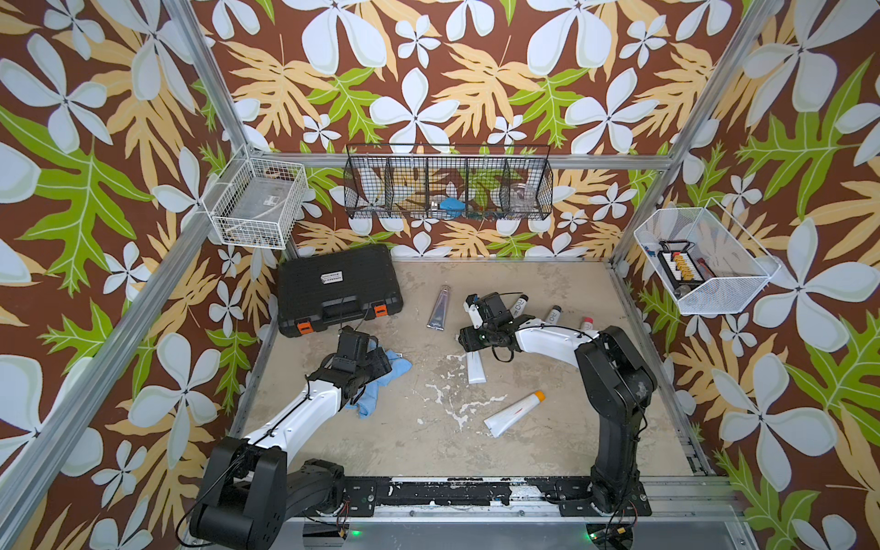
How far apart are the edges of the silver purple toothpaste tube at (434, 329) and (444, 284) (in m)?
0.158
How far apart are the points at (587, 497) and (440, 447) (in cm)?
34.9
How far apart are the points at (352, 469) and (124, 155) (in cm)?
77.4
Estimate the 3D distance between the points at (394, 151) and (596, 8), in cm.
55.2
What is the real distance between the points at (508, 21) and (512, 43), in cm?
4.2
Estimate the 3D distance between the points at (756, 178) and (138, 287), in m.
1.233
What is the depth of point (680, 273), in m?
0.828
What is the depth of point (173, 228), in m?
0.694
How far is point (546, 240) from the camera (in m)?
1.211
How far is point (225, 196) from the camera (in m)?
0.812
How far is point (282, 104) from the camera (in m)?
0.851
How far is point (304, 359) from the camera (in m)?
0.981
